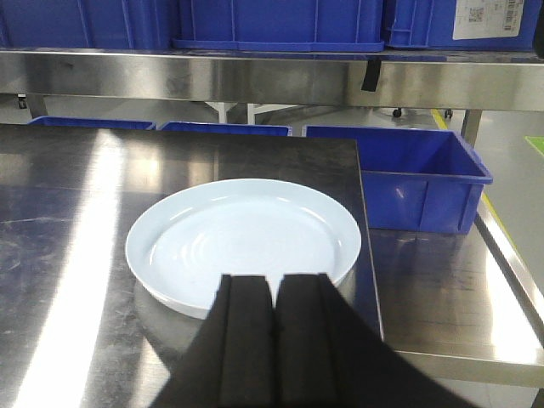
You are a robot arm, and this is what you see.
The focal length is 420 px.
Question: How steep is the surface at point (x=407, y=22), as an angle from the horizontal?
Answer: 83°.

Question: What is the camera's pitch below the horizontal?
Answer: 30°.

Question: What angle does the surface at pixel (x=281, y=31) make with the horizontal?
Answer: 87°.

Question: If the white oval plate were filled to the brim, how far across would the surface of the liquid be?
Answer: 16.8 cm.

